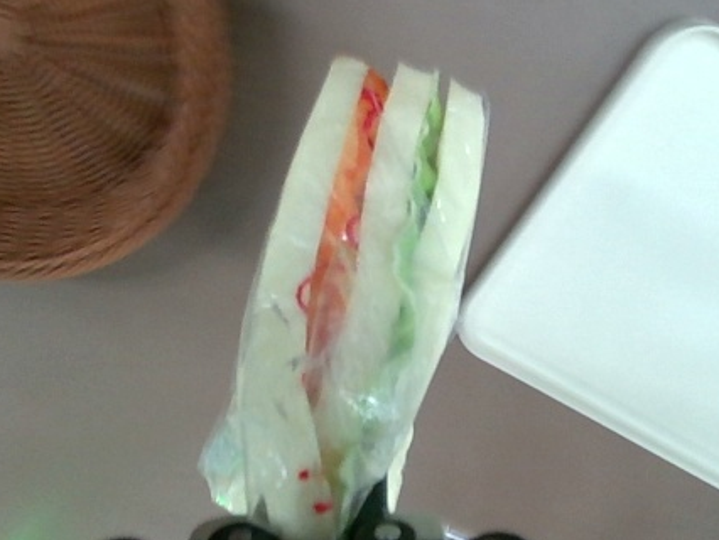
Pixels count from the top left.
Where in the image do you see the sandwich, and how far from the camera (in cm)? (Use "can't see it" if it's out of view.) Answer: (355, 286), 13.6 cm
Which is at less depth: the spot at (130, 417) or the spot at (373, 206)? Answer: Between the spot at (130, 417) and the spot at (373, 206), the lens is nearest to the spot at (373, 206).
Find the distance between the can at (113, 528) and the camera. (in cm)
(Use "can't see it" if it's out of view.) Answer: can't see it
